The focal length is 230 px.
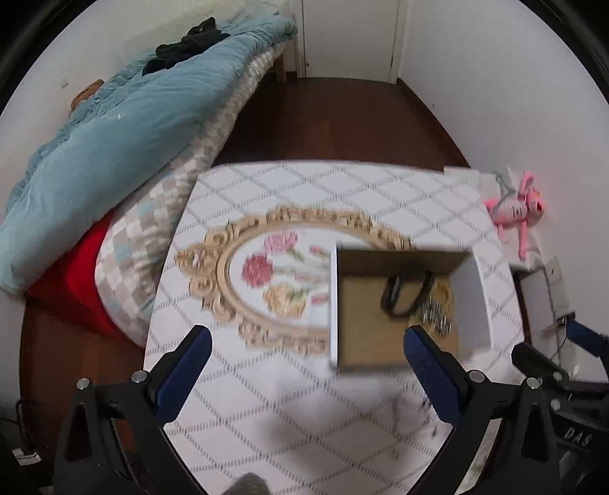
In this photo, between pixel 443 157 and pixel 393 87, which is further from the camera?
pixel 393 87

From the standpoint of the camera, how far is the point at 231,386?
23.6 centimetres

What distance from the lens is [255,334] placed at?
0.267 metres

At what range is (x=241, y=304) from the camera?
0.285 m

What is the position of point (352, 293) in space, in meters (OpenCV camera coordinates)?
(0.058, 0.043, 0.286)

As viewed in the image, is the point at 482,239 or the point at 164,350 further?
the point at 482,239

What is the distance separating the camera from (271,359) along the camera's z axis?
0.252 meters

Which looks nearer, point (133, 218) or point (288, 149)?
point (133, 218)

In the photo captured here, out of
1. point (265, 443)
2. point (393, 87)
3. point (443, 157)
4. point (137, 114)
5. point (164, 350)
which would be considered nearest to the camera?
point (265, 443)

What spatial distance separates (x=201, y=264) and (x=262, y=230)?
103 millimetres

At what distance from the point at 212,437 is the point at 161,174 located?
1.514 feet

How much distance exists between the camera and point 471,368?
0.229 m

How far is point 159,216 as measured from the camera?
359 millimetres

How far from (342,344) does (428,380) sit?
0.606 feet

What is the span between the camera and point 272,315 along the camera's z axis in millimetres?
278

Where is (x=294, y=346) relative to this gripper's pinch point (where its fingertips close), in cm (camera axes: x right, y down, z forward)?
(-1.4, 6.8, 12.9)

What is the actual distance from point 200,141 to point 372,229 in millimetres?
436

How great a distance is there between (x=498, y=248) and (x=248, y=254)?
0.421 m

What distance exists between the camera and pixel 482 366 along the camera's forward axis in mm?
228

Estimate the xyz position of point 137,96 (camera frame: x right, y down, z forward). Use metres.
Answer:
(-0.358, -0.344, 0.308)

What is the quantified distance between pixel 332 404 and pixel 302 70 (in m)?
2.319

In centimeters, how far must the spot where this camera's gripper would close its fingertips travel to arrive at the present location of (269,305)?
16.1

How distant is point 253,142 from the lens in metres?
1.151

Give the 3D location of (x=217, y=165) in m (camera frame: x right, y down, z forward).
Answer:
(-0.452, -0.474, 1.069)

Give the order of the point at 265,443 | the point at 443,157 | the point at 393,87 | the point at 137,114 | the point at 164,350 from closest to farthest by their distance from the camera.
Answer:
the point at 265,443 < the point at 164,350 < the point at 137,114 < the point at 443,157 < the point at 393,87

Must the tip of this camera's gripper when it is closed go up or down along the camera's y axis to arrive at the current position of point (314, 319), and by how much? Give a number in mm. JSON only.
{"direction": "down", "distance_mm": 38}

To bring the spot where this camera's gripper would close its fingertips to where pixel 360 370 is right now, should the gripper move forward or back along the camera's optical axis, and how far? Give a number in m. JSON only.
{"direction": "forward", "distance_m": 0.113}
